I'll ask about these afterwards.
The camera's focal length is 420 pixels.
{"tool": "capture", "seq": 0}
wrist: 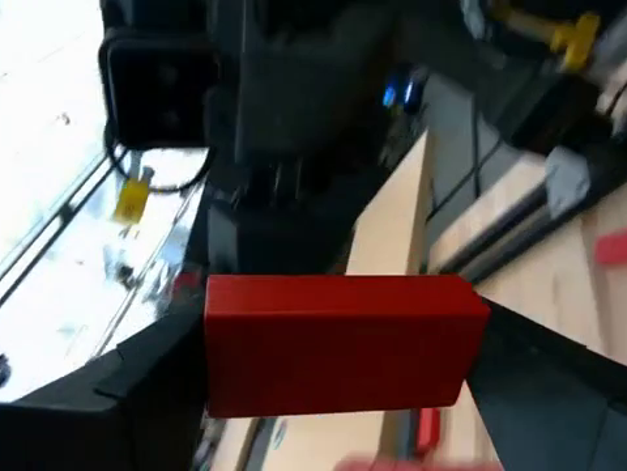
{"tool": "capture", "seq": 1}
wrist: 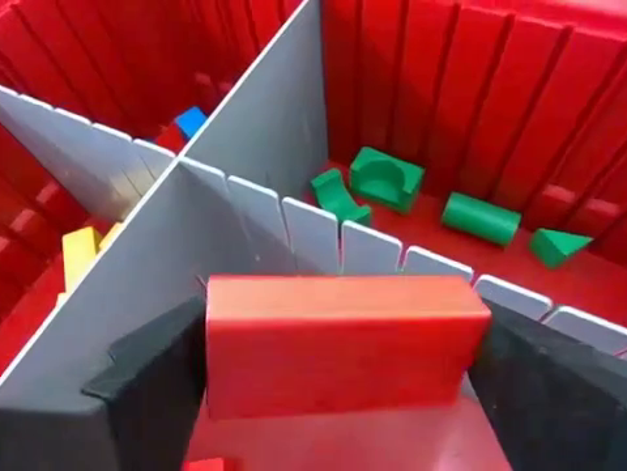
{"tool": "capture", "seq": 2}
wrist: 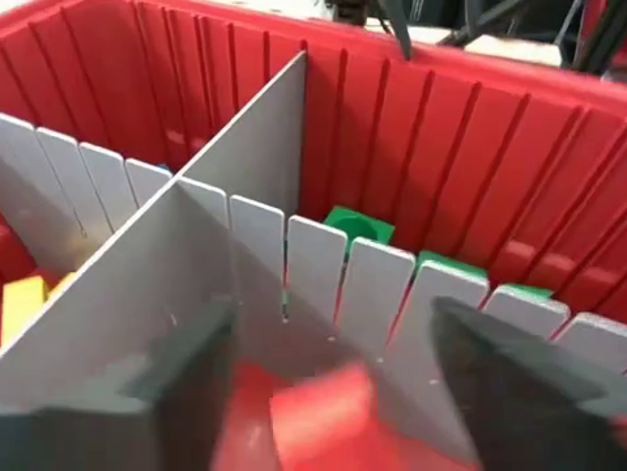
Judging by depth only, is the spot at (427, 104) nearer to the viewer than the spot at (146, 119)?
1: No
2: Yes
2
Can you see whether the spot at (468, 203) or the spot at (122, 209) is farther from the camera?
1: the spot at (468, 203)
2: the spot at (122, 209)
1
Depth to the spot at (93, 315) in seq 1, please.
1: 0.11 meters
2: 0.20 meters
2
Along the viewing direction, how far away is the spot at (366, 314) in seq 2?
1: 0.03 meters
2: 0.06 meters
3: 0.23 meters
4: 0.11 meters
3
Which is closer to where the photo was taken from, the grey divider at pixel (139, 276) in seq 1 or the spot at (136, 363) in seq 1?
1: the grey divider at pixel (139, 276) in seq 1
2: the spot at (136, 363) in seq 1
2
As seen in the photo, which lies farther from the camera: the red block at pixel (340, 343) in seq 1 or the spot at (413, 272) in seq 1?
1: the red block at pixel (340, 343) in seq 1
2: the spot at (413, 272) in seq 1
2
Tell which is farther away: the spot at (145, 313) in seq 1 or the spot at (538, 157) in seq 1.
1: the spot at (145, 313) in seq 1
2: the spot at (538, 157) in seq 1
2
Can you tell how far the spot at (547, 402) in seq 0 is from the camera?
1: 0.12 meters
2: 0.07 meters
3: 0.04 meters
2
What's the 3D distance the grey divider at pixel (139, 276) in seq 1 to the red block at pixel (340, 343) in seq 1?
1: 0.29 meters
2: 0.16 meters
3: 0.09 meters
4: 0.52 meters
2
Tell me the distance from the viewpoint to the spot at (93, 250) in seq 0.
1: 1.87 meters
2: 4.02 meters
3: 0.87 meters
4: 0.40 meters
2
